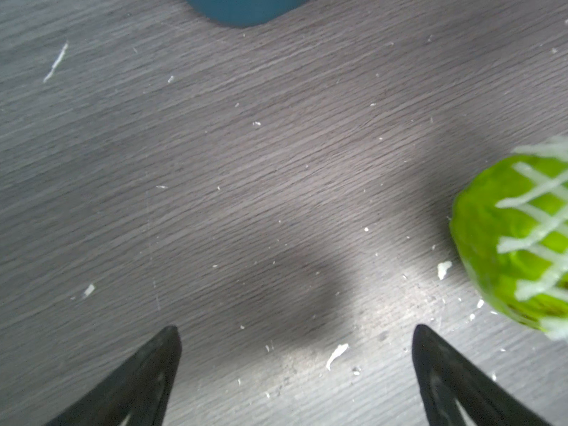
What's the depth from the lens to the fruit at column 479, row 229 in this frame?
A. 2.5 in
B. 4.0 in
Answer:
B. 4.0 in
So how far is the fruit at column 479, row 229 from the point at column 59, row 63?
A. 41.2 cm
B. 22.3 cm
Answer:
B. 22.3 cm
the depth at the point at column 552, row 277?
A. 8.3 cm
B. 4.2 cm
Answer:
A. 8.3 cm
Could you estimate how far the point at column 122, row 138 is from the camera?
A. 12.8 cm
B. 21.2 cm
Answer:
A. 12.8 cm
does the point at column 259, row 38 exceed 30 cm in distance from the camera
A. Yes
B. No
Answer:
B. No
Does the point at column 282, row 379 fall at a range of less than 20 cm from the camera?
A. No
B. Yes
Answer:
B. Yes
